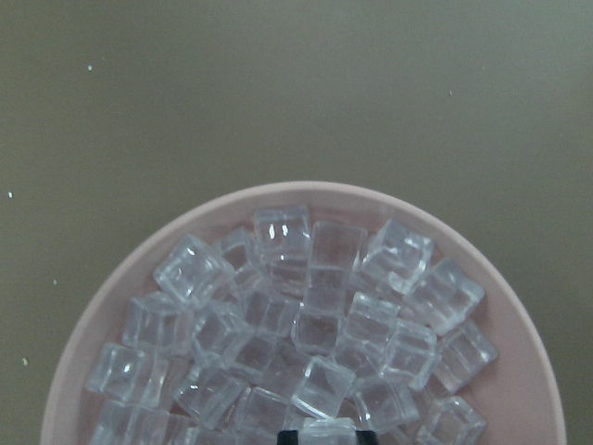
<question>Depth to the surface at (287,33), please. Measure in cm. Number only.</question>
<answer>29.3</answer>
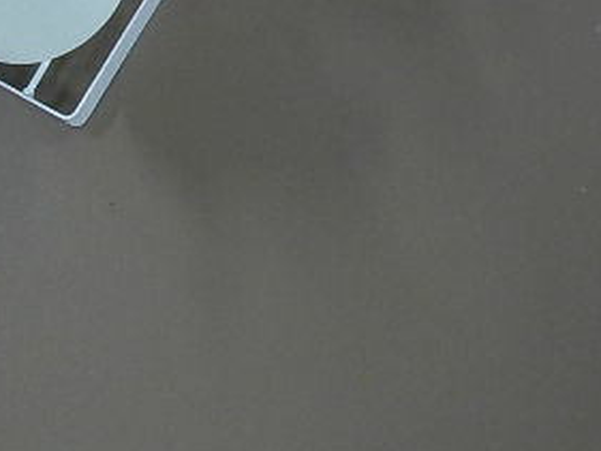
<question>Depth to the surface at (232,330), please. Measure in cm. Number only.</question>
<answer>43.5</answer>
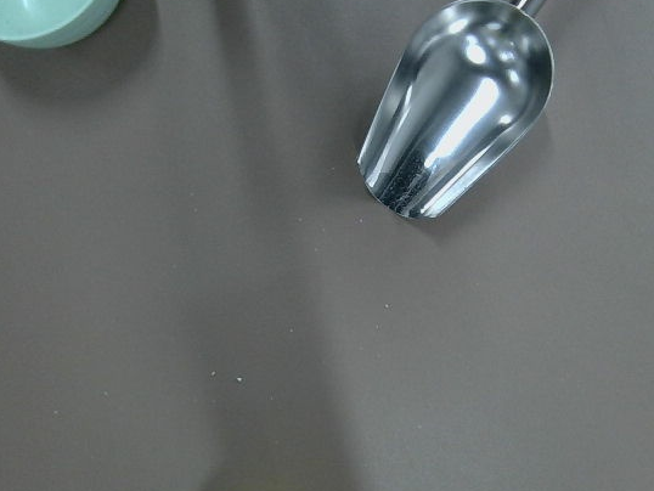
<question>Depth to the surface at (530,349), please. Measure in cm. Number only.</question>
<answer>38.1</answer>
